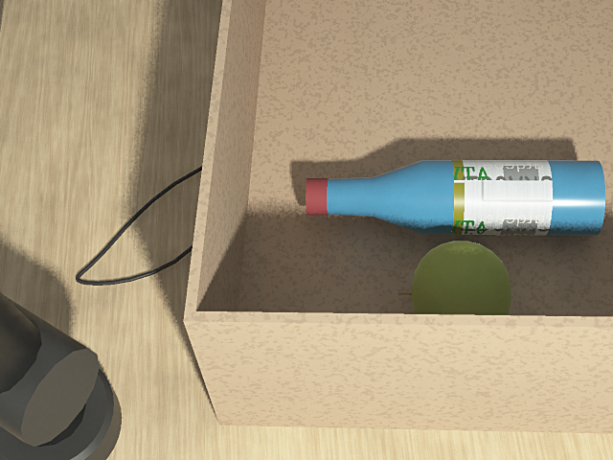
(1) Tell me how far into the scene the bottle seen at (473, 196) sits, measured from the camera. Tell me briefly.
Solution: 74.7 centimetres, roughly.
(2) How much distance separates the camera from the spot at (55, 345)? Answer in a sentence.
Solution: The spot at (55, 345) sits about 60.9 centimetres away.
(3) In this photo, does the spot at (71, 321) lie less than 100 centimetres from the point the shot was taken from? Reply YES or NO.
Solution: YES
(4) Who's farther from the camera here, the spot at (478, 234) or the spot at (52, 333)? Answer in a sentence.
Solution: The spot at (478, 234) is deeper.
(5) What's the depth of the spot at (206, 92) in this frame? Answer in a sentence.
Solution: It's about 89.3 centimetres away.
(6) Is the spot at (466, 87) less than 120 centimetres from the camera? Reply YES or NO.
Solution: YES
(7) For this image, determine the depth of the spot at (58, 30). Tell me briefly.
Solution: About 94.6 centimetres from the camera.
